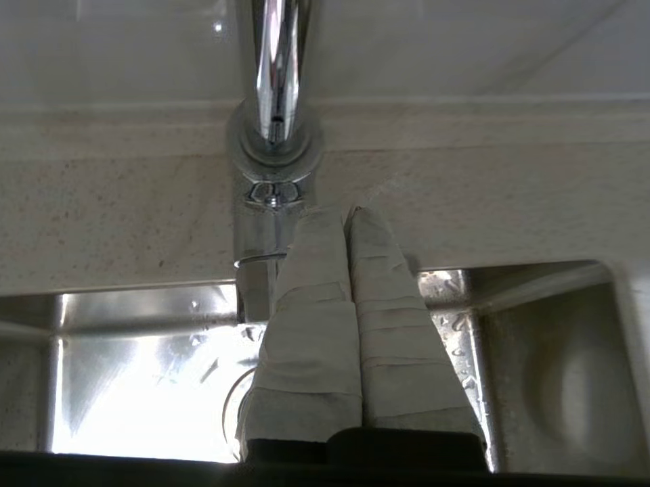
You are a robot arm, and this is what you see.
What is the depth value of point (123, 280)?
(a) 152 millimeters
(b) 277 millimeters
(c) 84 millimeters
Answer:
b
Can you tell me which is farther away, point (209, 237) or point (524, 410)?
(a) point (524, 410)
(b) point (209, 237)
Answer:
a
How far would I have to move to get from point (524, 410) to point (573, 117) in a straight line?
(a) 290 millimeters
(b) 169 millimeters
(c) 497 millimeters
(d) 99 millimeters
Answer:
a
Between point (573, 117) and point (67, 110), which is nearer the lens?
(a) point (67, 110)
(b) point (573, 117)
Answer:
a
